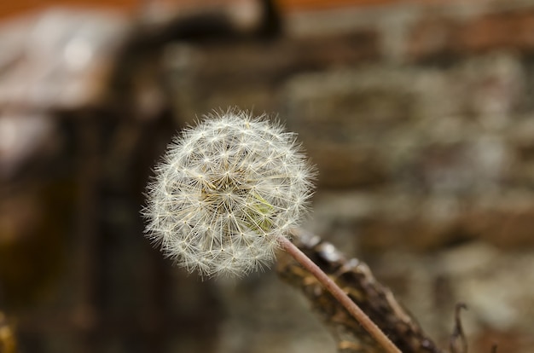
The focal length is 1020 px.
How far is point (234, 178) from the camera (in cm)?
23.9
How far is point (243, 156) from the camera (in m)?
0.251
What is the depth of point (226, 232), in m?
0.241
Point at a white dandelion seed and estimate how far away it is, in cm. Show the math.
Location: (227, 193)
Edges: (167, 256), (287, 133)
Span in the image = √((287 − 167)² + (256 − 133)²) = 172 px
Real span ≈ 4.1 cm
Distance = focal length × real span ÷ span in the image = 1020 × 4.1 ÷ 172 = 24.3 cm
